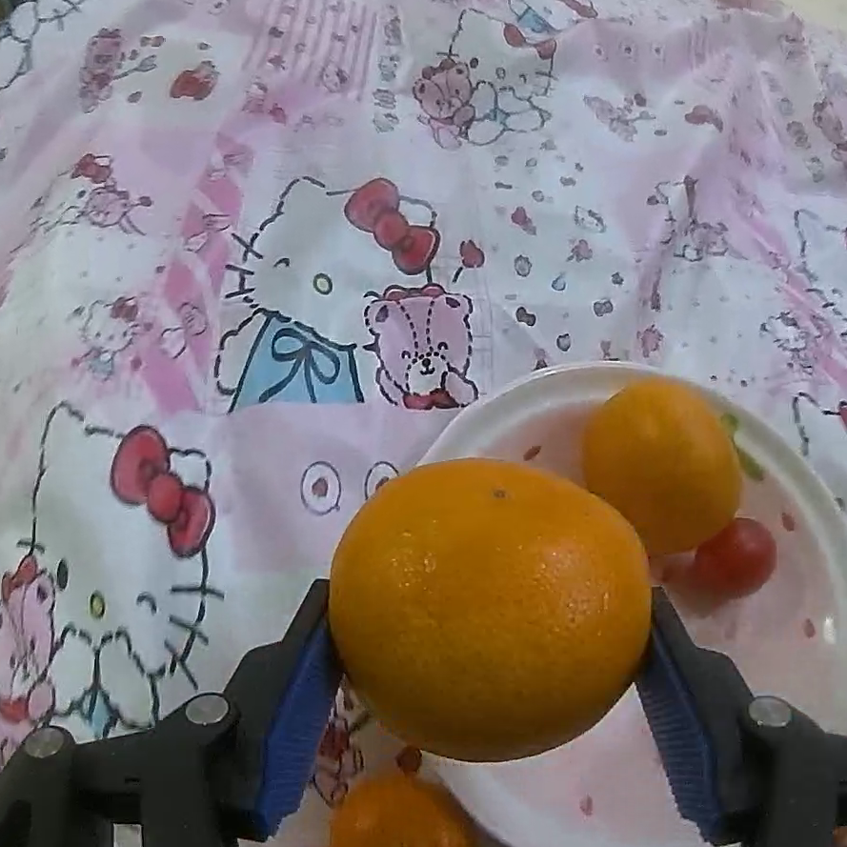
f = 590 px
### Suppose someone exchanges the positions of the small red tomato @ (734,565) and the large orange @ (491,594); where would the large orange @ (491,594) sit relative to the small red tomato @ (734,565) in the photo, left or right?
right

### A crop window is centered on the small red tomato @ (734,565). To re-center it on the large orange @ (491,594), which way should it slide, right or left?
left

